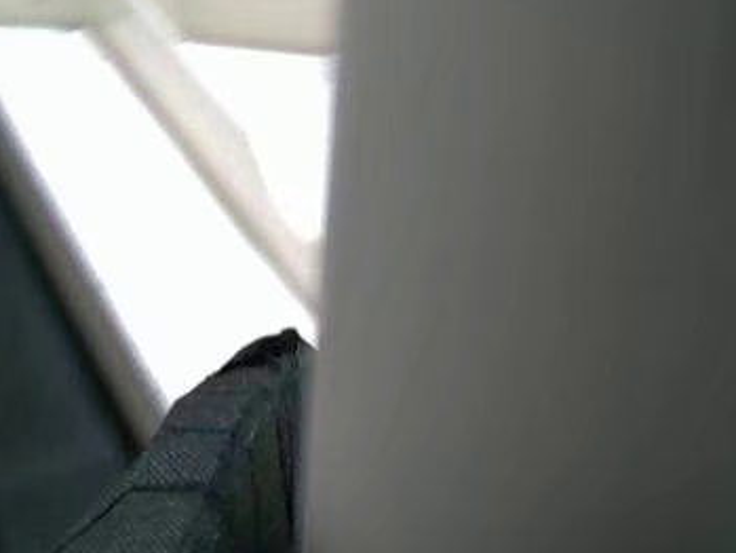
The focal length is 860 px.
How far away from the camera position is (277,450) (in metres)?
0.078

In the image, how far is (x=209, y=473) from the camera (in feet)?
0.232

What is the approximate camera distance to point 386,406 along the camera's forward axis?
0.213 feet

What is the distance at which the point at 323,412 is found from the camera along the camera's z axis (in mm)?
73

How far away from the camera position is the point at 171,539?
0.217 feet

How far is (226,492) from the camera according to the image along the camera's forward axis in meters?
0.070

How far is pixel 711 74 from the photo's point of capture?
0.175 feet
